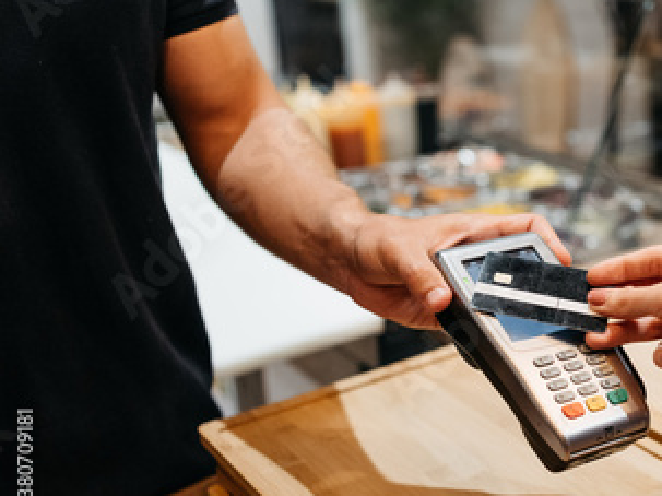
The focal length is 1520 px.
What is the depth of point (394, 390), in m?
1.38
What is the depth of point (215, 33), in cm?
139.1
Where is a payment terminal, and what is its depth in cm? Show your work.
Position in the image: (545, 365)
Endpoints: (444, 250), (617, 449)
Apparent size = sqrt((617 - 444)^2 + (449 - 250)^2) = 264 px
Actual size: about 19.6 cm
Depth = focal length * actual size / apparent size = 1520 * 19.6 / 264 = 112.8 cm
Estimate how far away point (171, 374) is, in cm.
140.4
